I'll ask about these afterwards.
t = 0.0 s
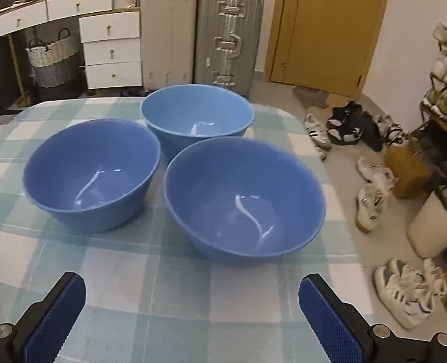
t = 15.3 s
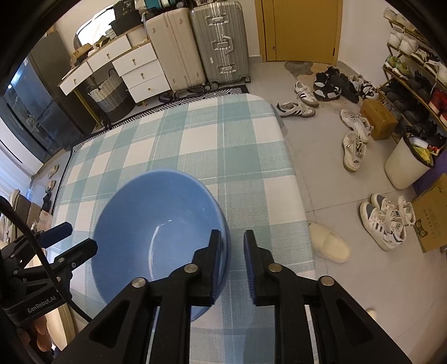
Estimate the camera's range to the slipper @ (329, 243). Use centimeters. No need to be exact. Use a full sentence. The scene depth at the slipper @ (329, 243) is 63 cm.
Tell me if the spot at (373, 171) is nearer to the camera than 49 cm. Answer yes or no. no
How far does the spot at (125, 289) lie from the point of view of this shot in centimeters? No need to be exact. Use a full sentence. The scene depth at the spot at (125, 289) is 6 cm.
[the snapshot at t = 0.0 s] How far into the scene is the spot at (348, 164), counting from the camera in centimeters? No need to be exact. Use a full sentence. From where the picture was taken, the spot at (348, 164) is about 142 cm away.
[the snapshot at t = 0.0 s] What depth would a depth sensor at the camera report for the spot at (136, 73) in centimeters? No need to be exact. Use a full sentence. In camera coordinates, the spot at (136, 73) has a depth of 153 cm.
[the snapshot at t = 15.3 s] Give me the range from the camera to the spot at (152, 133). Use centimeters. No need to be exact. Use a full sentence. The photo places the spot at (152, 133) at a depth of 41 cm.
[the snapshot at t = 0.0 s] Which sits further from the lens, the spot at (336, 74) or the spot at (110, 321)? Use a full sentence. Of the pair the spot at (110, 321) and the spot at (336, 74), the one farther out is the spot at (336, 74).
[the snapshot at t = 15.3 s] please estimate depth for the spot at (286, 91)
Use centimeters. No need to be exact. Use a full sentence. The camera sees the spot at (286, 91) at a depth of 121 cm.
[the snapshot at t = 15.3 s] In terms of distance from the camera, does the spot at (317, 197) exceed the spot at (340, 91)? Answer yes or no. no
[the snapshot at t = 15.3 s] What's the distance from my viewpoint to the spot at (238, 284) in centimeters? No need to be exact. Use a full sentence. Measured from the camera, the spot at (238, 284) is 23 cm away.
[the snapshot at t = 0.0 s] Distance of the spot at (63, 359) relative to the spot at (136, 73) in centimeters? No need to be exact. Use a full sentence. The vector from the spot at (136, 73) to the spot at (63, 359) has a length of 166 cm.
